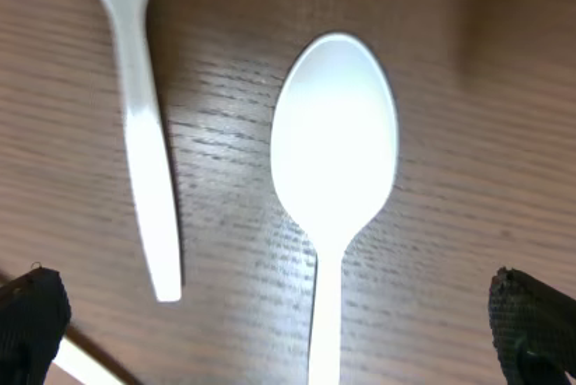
[request] In the wrist camera image, what side-to-side and up-down translation aligns the tool tip with the white utensil handle at (x=146, y=140) in cm? Count left and down as positive.
[reply] 3.8, -0.9
[request] What's the camera's distance to the white utensil handle at (x=146, y=140) in cm?
[reply] 13.9
